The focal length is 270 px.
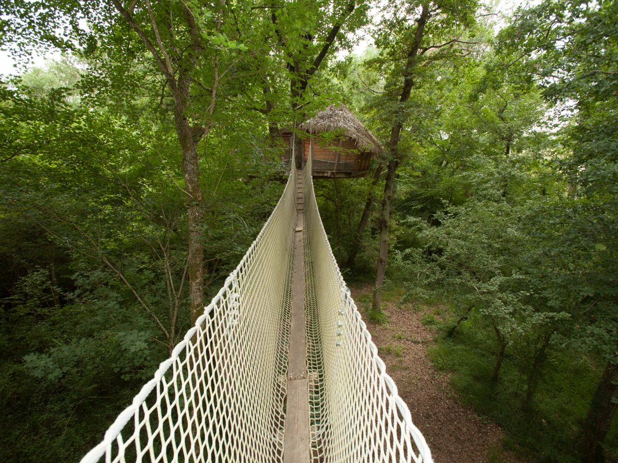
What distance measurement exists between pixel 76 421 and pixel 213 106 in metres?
3.25

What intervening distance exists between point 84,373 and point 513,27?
581cm

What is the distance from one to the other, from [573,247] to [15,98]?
4782 mm

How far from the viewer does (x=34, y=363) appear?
218 centimetres

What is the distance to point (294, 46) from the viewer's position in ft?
6.65

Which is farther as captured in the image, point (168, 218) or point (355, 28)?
point (355, 28)

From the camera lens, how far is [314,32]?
2890 mm

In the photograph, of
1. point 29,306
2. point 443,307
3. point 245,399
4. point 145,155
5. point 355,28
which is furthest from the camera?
point 443,307

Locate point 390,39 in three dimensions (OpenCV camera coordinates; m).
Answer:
(1.47, -3.48, 4.86)

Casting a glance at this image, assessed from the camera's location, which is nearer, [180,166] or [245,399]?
[245,399]

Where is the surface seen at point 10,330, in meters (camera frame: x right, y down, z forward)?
(-3.44, 1.14, 3.05)

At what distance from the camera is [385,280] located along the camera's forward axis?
5.90 m

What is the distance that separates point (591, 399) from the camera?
14.0 feet

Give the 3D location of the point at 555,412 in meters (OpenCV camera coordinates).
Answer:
(3.61, 2.65, 3.96)

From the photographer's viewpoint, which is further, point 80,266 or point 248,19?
point 80,266

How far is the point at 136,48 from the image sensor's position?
2743mm

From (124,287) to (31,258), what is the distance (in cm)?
166

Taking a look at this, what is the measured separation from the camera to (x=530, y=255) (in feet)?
10.3

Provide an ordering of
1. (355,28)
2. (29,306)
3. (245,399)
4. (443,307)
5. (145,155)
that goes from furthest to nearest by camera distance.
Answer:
(443,307) → (355,28) → (29,306) → (145,155) → (245,399)

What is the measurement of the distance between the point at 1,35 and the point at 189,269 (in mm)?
2353

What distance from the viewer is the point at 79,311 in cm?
301

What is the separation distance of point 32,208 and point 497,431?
590 cm

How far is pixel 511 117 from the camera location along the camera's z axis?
6975 millimetres
